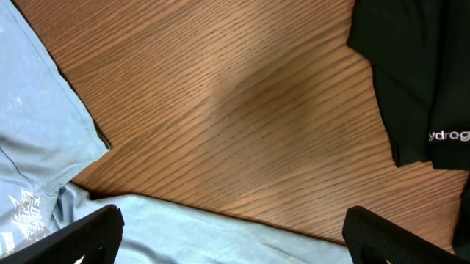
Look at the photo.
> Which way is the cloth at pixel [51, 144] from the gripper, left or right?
Left.
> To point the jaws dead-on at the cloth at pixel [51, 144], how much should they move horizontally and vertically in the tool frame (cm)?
Left: 21.8 cm, then down: 6.1 cm.
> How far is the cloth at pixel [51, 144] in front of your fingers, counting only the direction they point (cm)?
17.7 cm.
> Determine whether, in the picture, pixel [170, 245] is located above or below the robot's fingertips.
Below.
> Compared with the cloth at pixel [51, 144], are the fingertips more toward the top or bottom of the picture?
Bottom.
